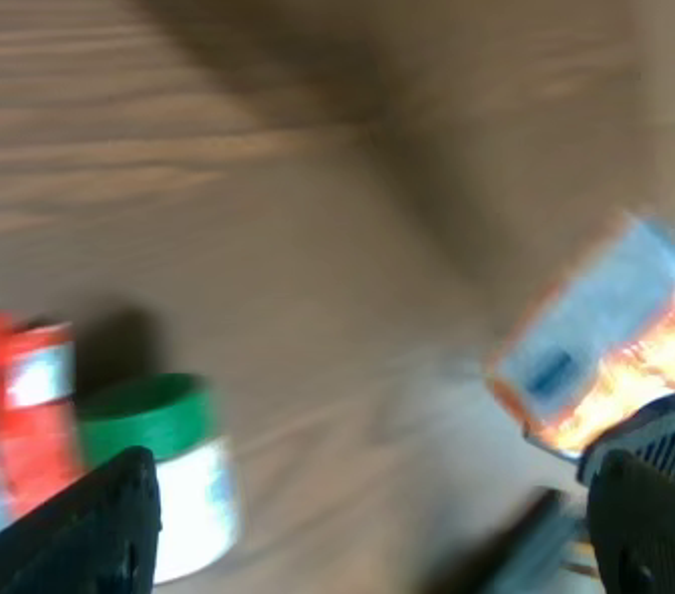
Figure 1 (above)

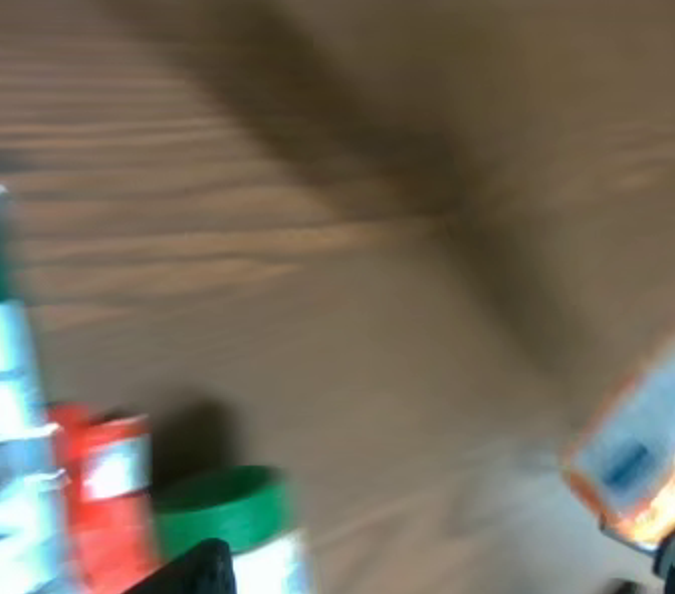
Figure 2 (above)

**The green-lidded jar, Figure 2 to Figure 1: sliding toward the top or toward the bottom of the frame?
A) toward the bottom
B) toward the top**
B)

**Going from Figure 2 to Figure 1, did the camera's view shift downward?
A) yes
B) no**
A)

